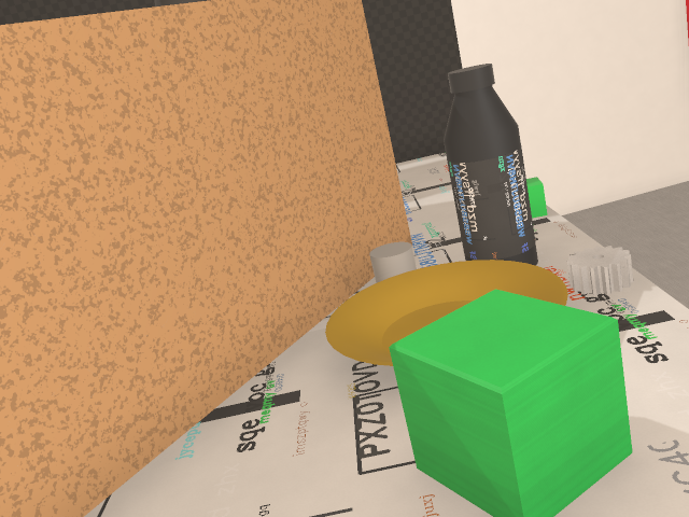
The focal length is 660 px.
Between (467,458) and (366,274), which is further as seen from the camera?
(366,274)

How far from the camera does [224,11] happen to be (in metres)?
0.396

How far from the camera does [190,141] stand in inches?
14.64

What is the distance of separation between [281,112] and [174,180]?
0.349 feet

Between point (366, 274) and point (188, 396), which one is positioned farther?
point (366, 274)

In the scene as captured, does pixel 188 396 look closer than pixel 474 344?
No

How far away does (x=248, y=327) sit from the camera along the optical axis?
1.341 feet

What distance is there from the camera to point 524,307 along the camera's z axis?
272 millimetres

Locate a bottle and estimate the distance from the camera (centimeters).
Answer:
(488, 171), 44.4 centimeters

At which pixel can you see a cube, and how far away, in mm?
(515, 402), 223 mm

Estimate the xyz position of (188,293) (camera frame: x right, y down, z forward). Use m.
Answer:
(-0.087, 0.020, 0.370)

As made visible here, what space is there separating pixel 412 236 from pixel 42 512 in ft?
1.291

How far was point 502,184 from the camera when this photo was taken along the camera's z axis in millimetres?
447

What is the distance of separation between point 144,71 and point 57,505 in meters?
0.217

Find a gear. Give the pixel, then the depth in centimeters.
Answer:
[600,270], 40.6 centimeters

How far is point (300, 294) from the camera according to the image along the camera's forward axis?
1.485 ft

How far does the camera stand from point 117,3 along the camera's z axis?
0.881 m

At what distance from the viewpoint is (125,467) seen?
1.093ft

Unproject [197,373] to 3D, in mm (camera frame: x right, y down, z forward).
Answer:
(-83, 65, 374)

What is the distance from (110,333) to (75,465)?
63mm
